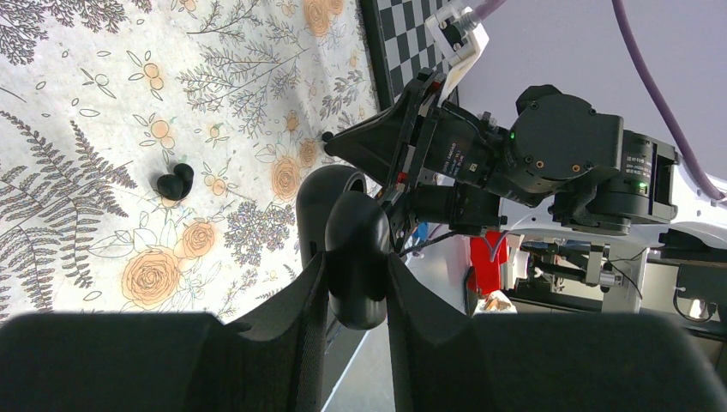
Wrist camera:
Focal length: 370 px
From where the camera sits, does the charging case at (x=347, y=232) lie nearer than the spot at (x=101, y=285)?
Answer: yes
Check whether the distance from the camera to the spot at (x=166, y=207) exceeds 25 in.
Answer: no
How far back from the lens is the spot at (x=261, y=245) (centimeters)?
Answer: It's 33.2 cm away.
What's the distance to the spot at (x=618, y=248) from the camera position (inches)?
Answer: About 37.7 in.
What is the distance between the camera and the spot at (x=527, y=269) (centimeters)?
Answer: I'd estimate 152.3 cm.
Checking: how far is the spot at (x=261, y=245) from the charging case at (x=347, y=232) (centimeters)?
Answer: Best guess: 22.7 cm.
